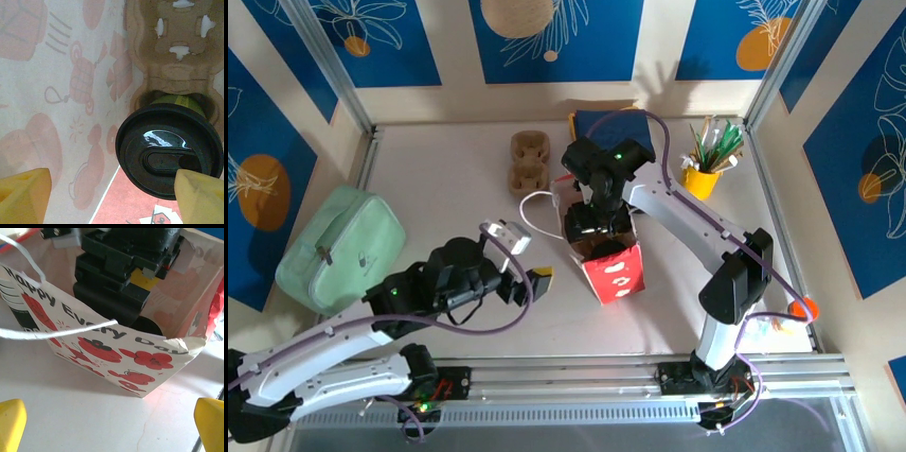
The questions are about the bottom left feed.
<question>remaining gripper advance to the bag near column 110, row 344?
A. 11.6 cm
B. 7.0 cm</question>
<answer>A</answer>
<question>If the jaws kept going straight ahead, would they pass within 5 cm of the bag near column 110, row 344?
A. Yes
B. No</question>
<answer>A</answer>
